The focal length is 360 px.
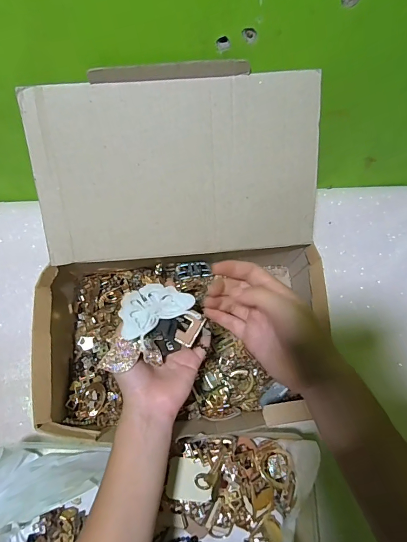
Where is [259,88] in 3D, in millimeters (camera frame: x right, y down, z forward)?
(59, -191, 376)

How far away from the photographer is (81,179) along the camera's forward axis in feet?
1.316

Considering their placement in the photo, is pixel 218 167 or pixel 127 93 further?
pixel 218 167

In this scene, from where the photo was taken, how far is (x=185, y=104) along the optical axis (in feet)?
1.241

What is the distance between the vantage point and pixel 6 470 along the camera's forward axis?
41.0 centimetres

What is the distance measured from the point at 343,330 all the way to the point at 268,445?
20.1 cm

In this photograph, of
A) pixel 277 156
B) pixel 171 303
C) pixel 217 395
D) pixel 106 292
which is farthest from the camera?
pixel 106 292

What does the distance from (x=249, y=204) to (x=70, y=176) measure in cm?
20.5

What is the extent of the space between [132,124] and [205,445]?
0.373 meters

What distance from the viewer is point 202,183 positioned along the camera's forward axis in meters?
0.411

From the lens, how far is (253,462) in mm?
428

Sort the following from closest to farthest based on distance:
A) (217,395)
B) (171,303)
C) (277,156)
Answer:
(171,303)
(277,156)
(217,395)

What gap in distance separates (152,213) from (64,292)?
0.572 ft

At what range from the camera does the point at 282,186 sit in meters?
0.415

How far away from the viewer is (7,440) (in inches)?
17.81

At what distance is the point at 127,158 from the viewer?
39.6 centimetres

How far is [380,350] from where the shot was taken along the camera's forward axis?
0.517 m

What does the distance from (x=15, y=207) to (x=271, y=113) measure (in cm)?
42.0

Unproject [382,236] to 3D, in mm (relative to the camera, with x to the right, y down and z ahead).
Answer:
(276, -53, 555)

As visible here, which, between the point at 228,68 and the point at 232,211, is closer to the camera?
the point at 228,68

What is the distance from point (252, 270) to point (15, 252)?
397 millimetres

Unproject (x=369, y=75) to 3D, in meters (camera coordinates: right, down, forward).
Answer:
(0.184, -0.216, 0.398)
